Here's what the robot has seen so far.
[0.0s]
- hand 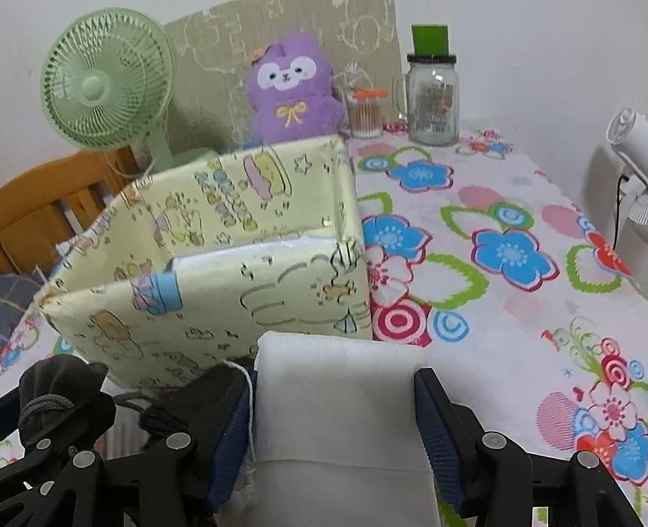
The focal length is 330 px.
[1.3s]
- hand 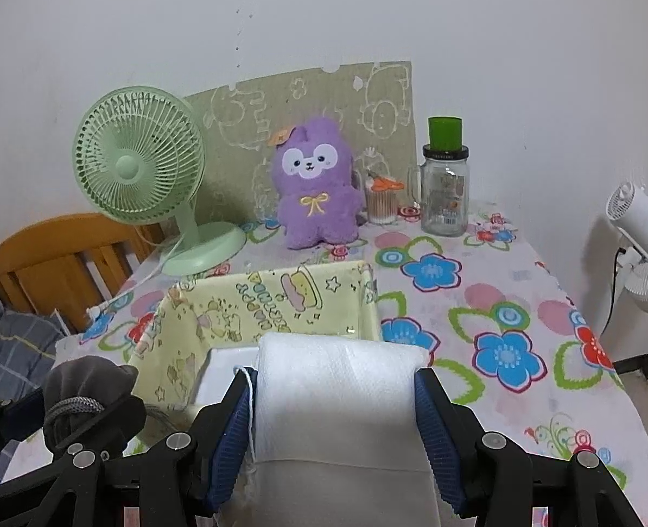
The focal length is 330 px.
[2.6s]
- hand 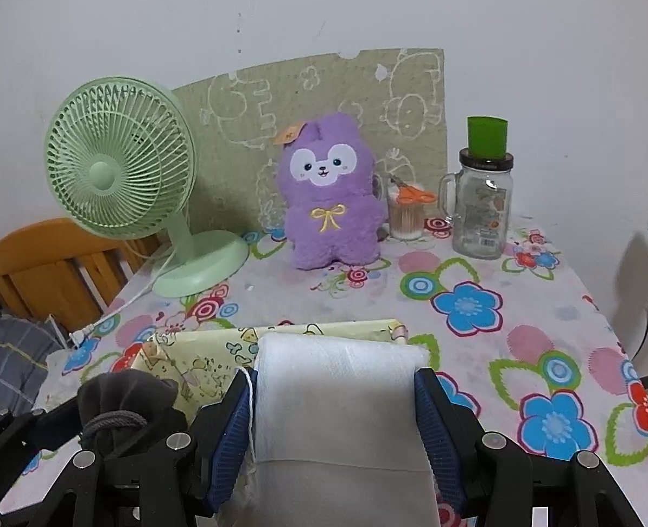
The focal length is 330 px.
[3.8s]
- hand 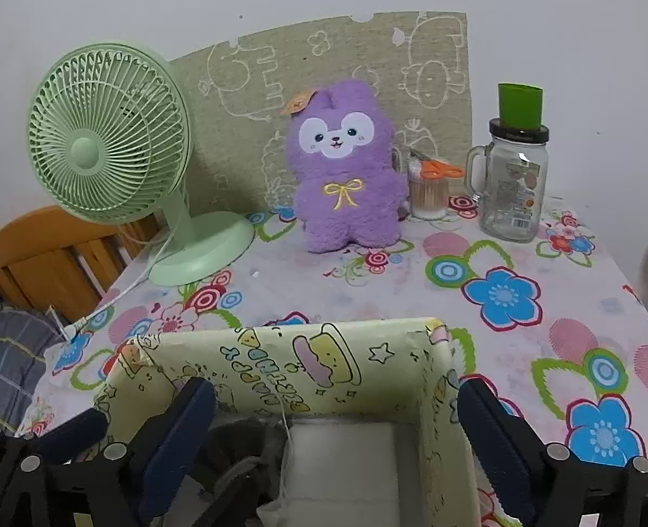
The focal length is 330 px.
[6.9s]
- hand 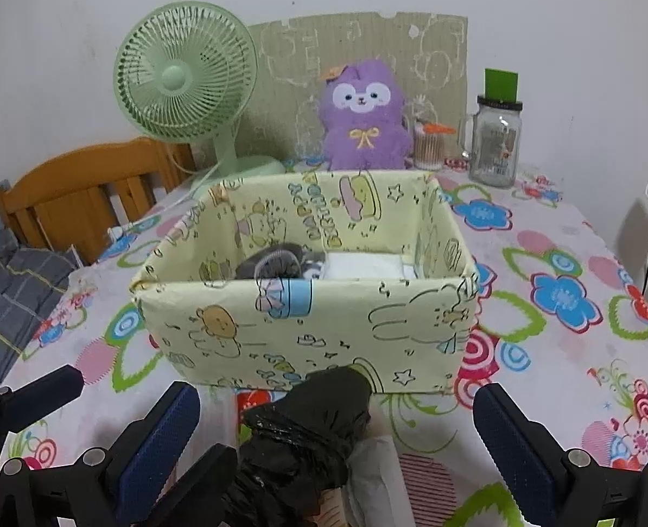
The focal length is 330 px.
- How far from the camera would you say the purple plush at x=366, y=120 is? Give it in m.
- 0.470 metres
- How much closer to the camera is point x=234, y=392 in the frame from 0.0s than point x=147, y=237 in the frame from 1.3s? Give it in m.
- 0.567 metres
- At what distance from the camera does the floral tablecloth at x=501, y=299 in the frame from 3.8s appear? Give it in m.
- 0.291 metres
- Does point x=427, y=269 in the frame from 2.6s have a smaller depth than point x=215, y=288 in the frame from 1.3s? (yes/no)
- no
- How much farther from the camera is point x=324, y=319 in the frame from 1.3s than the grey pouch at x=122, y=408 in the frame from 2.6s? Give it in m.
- 0.203 metres
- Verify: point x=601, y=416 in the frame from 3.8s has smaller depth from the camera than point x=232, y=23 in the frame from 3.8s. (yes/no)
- yes
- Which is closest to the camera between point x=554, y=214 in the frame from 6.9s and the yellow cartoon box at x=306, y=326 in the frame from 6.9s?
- the yellow cartoon box at x=306, y=326 in the frame from 6.9s
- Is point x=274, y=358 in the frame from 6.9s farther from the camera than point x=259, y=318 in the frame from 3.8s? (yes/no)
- no
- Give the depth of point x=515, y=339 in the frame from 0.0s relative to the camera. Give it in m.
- 0.192 metres
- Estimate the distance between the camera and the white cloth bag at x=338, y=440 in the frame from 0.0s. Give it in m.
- 0.097 metres
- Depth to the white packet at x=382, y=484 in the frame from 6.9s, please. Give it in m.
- 0.144 metres
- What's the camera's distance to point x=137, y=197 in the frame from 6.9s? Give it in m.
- 0.713 metres
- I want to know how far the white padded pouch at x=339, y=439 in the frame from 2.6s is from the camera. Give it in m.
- 0.096 metres
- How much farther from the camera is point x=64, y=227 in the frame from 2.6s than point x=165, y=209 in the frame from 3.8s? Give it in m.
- 0.172 metres
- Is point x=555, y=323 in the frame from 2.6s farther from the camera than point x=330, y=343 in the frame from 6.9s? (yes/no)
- yes
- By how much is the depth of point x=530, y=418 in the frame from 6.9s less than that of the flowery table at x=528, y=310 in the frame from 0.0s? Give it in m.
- 0.035 metres
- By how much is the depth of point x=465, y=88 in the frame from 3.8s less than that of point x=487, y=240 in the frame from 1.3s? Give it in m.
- 0.097 metres
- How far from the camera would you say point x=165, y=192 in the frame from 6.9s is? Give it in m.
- 0.681 metres
